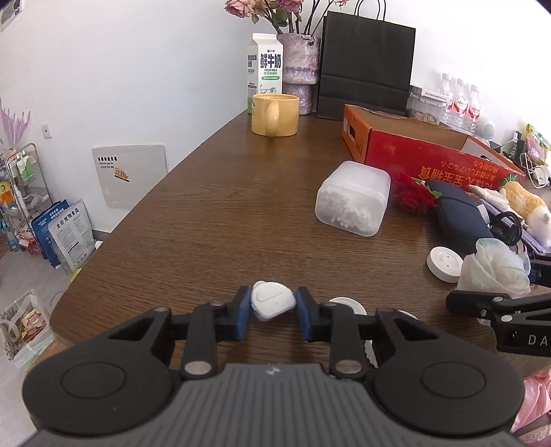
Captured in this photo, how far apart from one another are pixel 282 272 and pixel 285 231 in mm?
51

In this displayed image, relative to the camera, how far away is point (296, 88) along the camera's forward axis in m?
0.64

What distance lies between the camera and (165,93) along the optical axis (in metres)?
0.78

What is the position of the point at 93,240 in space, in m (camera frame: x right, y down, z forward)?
(-1.045, 0.064, 1.220)

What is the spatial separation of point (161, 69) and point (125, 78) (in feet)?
0.58

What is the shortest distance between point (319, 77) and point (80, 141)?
1104 mm

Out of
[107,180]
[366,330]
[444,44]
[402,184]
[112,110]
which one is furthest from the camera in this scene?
[107,180]

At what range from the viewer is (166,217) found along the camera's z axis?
0.818ft

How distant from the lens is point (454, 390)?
0.04m

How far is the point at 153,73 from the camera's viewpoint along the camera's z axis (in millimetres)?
737

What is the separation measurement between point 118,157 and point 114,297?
1.04 meters

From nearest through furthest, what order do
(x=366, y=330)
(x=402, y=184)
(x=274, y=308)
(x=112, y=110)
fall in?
(x=366, y=330) → (x=274, y=308) → (x=402, y=184) → (x=112, y=110)

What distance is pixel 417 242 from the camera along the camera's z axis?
233mm

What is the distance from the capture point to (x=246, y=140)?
0.46 meters

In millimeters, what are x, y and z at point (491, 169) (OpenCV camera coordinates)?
(347, -97, 294)

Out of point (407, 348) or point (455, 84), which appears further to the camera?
point (455, 84)

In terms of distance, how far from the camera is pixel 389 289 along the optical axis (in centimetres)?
18.4

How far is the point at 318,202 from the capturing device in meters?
0.24

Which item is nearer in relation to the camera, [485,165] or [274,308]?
[274,308]

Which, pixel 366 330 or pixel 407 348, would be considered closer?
pixel 407 348

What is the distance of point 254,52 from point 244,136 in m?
0.27

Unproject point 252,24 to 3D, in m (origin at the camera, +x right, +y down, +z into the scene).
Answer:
(-0.069, -0.646, 0.616)

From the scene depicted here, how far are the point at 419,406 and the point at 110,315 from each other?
0.19 metres
